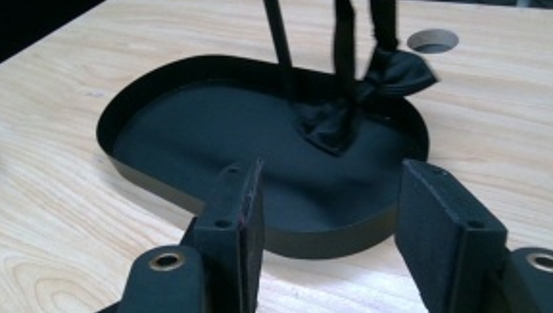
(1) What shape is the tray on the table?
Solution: A rounded, elongated oval.
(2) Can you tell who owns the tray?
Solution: No, the photo can't show that.
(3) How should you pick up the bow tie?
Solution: Pinch the fabric gently.
(4) What's the camera depth reading for point (x=10, y=64)?
Solution: 0.599m
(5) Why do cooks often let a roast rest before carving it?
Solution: So it keeps more of its juices.
